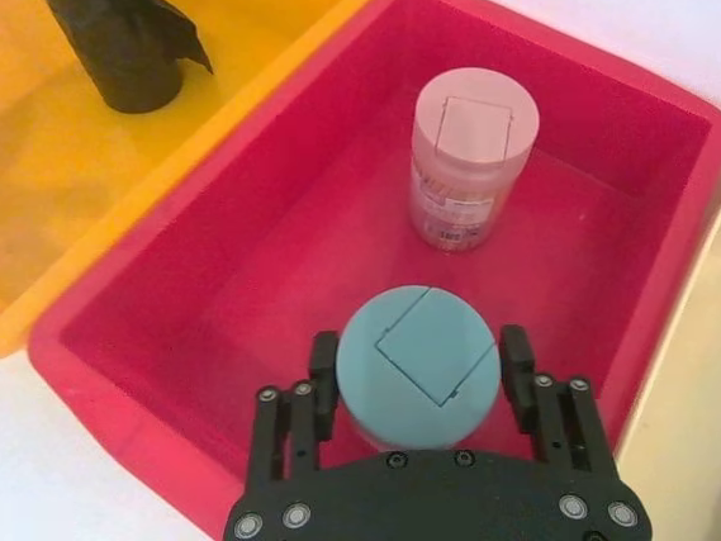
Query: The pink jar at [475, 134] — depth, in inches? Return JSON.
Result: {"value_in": 7.5}
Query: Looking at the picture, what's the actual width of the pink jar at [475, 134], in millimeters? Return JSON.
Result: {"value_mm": 44}
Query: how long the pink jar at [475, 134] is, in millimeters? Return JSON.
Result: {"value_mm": 87}
